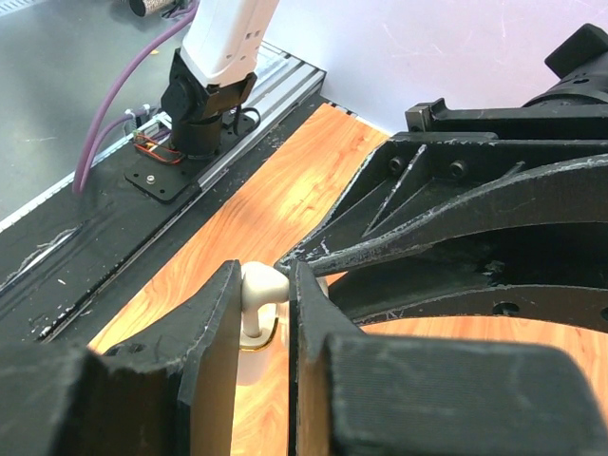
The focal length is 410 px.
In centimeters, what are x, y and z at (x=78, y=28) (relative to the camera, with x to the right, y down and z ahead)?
(-37.5, -33.2, 64.5)

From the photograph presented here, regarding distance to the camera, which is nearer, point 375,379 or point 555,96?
point 375,379

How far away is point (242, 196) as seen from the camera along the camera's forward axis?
1.680ft

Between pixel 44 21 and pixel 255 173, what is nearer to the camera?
pixel 255 173

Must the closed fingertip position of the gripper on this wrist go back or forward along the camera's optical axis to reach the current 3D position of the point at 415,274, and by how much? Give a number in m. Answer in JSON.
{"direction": "forward", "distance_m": 0.023}

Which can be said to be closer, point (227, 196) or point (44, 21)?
point (227, 196)

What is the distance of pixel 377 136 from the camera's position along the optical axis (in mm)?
653

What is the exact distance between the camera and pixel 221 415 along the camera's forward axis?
0.082 metres

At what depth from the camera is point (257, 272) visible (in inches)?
5.16

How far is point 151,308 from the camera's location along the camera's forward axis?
1.294ft

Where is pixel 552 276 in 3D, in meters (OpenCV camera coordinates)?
(0.088, 0.017, 0.150)

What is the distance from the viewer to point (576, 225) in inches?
5.69

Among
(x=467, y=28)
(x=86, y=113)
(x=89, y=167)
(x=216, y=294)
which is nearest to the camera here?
(x=216, y=294)

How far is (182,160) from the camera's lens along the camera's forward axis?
0.511 m

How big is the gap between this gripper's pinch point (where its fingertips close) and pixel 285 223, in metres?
0.353

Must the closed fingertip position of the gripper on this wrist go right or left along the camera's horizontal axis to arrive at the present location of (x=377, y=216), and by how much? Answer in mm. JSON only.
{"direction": "right", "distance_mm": 45}

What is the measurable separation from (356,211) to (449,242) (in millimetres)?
41

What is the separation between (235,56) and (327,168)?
232mm

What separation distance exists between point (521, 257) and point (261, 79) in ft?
1.957

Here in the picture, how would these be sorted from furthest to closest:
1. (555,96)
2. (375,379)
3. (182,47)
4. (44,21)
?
1. (44,21)
2. (182,47)
3. (555,96)
4. (375,379)

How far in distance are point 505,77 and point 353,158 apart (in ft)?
0.805

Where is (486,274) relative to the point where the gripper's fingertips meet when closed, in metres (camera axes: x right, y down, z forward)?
(0.086, 0.001, 0.013)

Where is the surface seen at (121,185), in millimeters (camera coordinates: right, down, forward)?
(-219, -50, 472)

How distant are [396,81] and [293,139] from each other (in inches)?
8.64

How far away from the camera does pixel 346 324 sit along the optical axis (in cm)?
8.9

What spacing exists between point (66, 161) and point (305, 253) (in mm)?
437

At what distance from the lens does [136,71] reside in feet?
1.994
